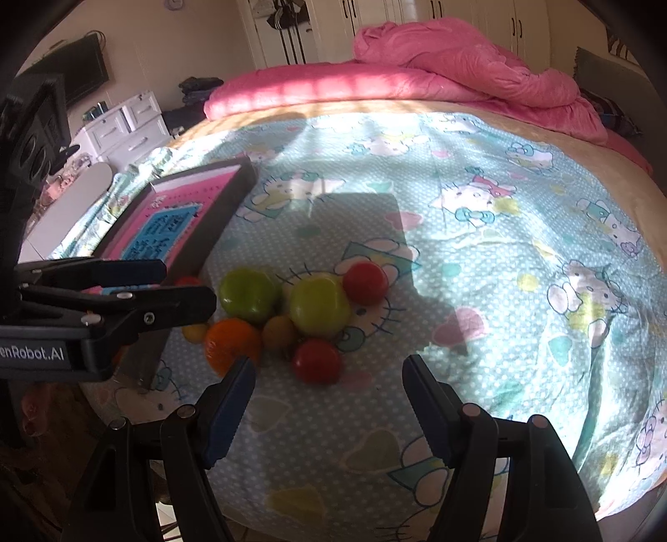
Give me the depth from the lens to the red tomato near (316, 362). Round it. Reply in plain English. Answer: About 14 centimeters.
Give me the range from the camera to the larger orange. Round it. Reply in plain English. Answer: About 15 centimeters from the camera.
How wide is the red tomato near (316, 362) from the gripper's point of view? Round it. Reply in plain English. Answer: 3 centimeters wide.
